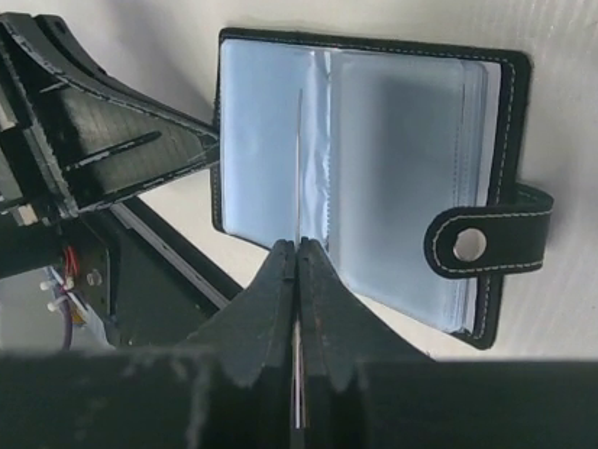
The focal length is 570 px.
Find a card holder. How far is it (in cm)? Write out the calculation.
Position in the image: (397, 158)
Opposite edges: (371, 297), (392, 41)
Size in pixels = √((392 - 371)² + (297 - 41)²) = 257 px
Physical size ≈ 10.2 cm
Distance from the camera = focal length · physical size / size in pixels = 570 · 10.2 / 257 = 22.6 cm
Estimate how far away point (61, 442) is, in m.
0.030
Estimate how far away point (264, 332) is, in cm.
8.5
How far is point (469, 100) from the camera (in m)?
0.185
